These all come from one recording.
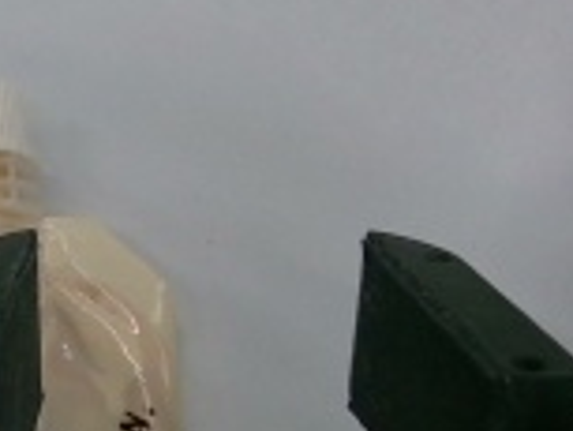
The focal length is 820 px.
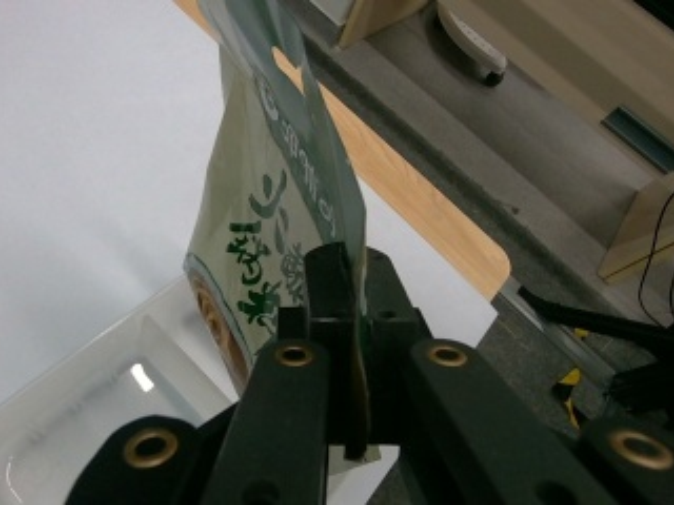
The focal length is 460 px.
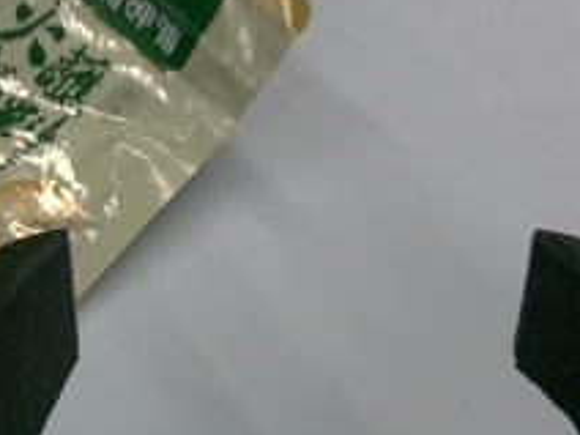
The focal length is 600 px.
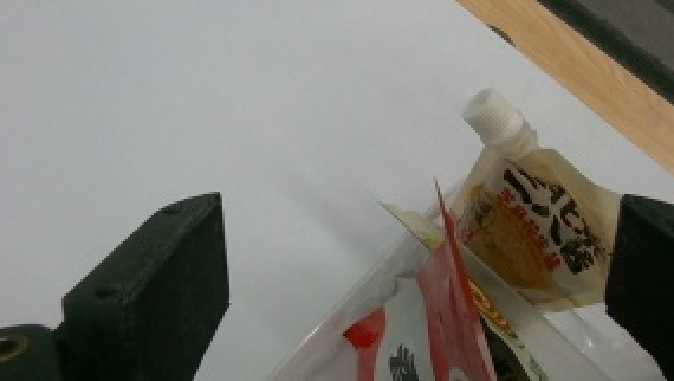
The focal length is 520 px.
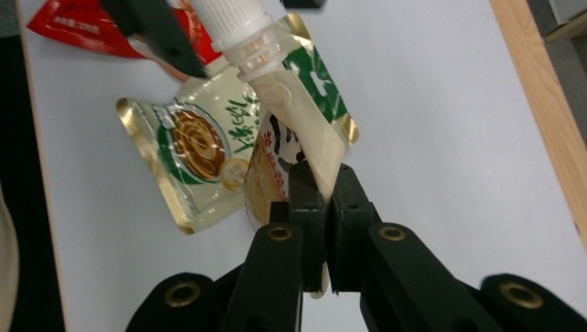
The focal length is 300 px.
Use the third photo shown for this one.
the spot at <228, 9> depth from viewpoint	19.8 centimeters
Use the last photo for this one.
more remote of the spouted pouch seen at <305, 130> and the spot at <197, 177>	The spot at <197, 177>
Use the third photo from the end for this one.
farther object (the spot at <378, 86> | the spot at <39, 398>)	The spot at <378, 86>
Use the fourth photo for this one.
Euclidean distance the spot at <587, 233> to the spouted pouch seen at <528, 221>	3.7 centimeters
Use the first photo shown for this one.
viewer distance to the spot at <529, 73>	22.0 centimeters
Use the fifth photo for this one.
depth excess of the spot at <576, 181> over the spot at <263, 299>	31.8 centimeters
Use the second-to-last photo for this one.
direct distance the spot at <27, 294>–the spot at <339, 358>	17.7 centimeters
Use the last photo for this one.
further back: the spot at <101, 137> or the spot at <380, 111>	The spot at <380, 111>
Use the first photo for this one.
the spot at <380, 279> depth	9.3 centimeters
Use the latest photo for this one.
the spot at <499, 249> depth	30.7 centimeters
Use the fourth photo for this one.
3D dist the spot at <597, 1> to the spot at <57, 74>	142.3 centimeters
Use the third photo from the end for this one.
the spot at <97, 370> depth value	17.9 centimeters
